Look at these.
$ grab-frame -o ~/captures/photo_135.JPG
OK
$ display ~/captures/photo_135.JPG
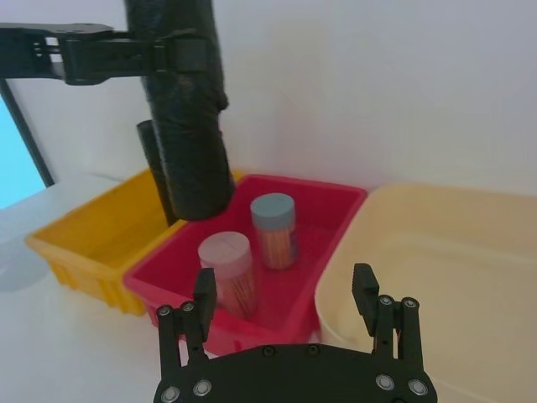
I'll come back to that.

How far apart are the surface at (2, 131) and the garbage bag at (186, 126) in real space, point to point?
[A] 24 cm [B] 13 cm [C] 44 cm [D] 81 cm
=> D
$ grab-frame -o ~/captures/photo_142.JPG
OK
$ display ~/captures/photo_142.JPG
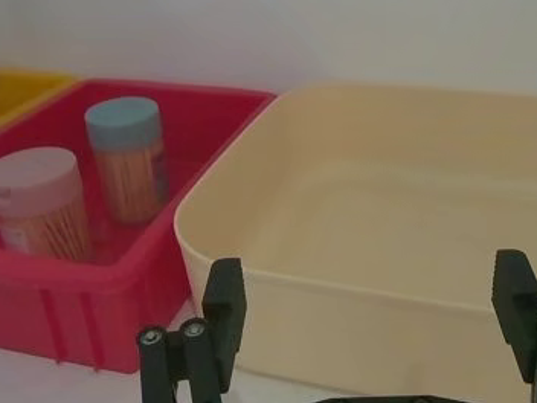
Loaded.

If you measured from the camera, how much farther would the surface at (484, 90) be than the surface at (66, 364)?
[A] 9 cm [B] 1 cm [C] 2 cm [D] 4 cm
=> A
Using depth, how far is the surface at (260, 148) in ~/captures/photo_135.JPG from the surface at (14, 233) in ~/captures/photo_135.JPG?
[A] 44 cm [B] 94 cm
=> A
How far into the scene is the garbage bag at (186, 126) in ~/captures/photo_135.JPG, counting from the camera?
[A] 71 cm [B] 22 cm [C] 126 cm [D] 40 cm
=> B
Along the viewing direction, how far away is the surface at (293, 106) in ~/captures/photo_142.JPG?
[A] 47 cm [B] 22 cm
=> A
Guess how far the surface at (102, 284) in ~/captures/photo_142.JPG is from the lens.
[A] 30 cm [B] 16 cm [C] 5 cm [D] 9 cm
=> A
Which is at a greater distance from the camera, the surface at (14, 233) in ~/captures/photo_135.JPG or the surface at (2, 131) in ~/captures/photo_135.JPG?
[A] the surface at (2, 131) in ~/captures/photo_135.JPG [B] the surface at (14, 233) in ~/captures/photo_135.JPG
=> A
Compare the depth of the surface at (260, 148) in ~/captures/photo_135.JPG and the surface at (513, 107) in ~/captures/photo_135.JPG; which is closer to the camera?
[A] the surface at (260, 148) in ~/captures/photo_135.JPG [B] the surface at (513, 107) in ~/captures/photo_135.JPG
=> B
